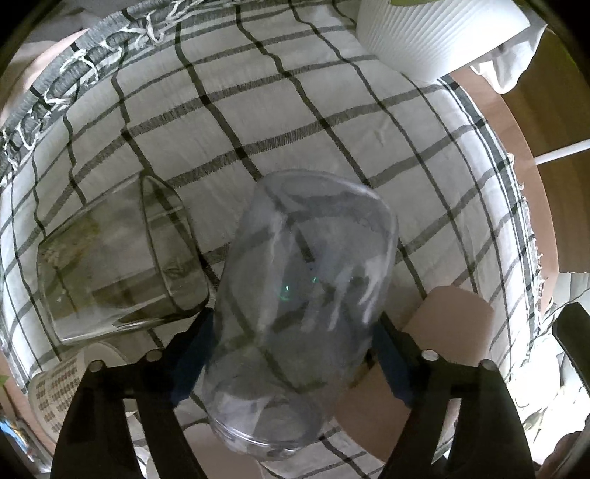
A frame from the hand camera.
Q: Range to the spot at (440, 311)?
A: About 11.0 centimetres
Q: Range to the checked cloth at pixel (257, 110)?
A: About 13.4 centimetres
Q: Range to the tan paper cup at pixel (453, 320)?
A: About 9.9 centimetres
Q: Range to the spot at (292, 88)?
A: About 13.7 centimetres
Q: Range to the spot at (420, 96)?
A: About 15.6 centimetres
Q: Range to the spot at (357, 273)?
A: About 8.8 centimetres
Q: distance from camera to the spot at (222, 132)?
A: About 13.0 centimetres
